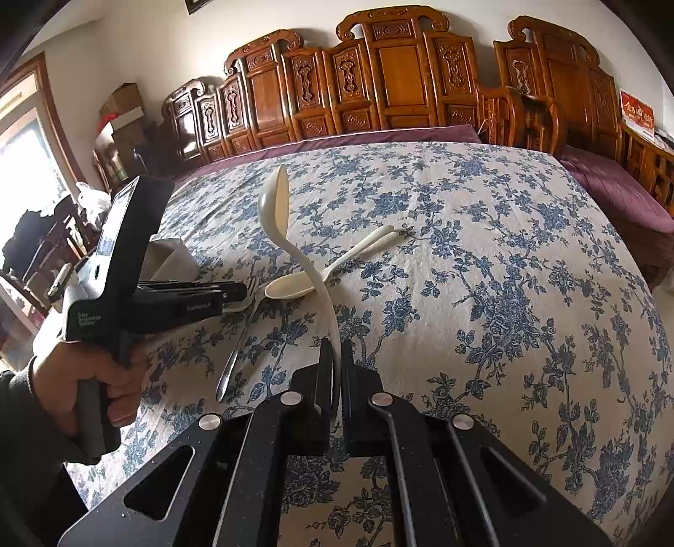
What depth would a depth sensor at the camera report for the large cream ladle spoon near (276, 202)?
1: 5.5 centimetres
2: 8.8 centimetres
3: 14.3 centimetres
4: 3.4 centimetres
3: 14.3 centimetres

Check which of the spot at (235, 159) and the spot at (365, 431) is farther from the camera.
1: the spot at (365, 431)
2: the spot at (235, 159)
2: the spot at (235, 159)

What's the distance from my viewpoint to the spot at (219, 448)?
1: 1.3 centimetres
2: 3.5 centimetres
3: 5.7 centimetres
4: 2.1 centimetres
3: 5.7 centimetres

From where this photo was taken, how far away is the spot at (300, 292)?
1: 23.1 centimetres
2: 15.3 centimetres
3: 34.9 centimetres
4: 52.7 centimetres
1: 23.1 centimetres

Can you tell how far the spot at (407, 148) is from the camera?
1: 27.3 centimetres
2: 80.2 centimetres
3: 46.8 centimetres
4: 137.5 centimetres
3: 46.8 centimetres

Can you tell if the spot at (282, 77) is closer to the camera than the spot at (203, 301)?
1: No
2: Yes
1: No

Next, the distance between the spot at (235, 159) and the large cream ladle spoon near (276, 202).
1: 284.9 centimetres
2: 137.7 centimetres
3: 589.6 centimetres
4: 66.6 centimetres
2: 137.7 centimetres

